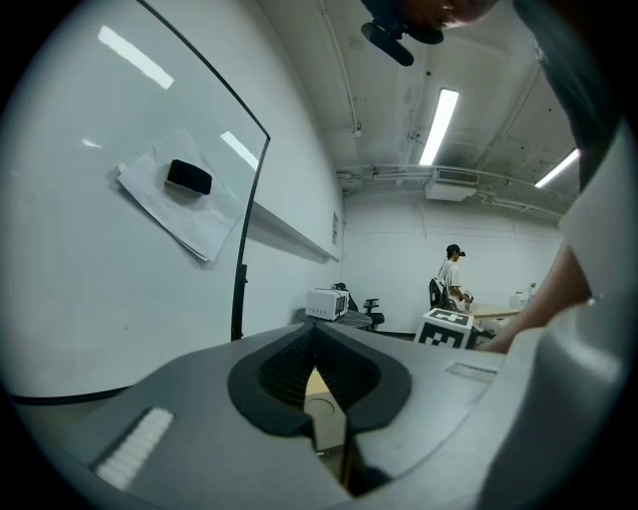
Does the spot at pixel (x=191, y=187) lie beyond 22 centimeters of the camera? yes
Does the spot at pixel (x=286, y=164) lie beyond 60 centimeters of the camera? yes
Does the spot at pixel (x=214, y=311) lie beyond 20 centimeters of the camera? yes
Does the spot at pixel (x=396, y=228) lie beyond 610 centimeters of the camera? no
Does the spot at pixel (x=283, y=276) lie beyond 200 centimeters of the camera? no
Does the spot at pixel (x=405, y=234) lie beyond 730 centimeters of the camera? no
